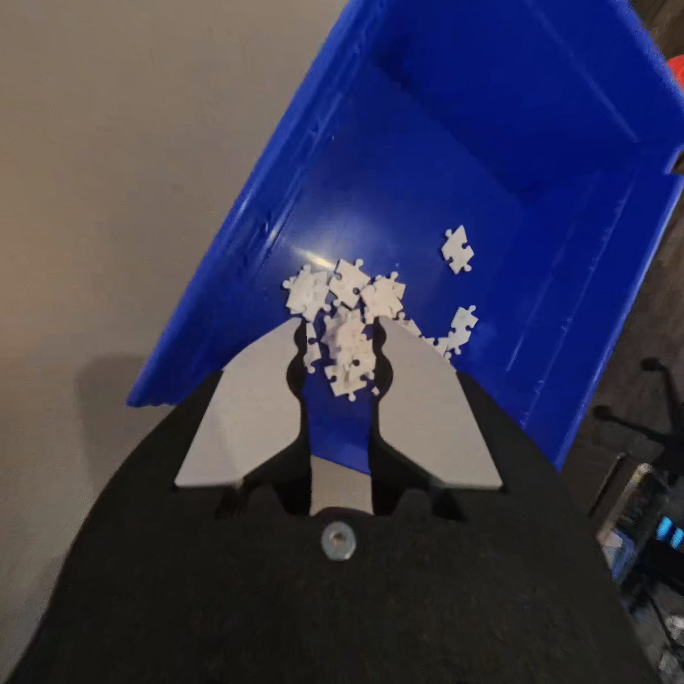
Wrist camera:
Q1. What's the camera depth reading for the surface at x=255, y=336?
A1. 20.3cm.

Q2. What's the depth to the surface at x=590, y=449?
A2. 97.0cm.

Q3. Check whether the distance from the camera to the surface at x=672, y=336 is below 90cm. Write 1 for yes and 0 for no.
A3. 0

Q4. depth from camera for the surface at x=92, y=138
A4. 16.7cm.

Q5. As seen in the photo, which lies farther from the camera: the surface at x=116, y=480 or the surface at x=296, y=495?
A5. The surface at x=296, y=495.

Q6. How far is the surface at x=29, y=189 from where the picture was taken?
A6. 16.1cm.

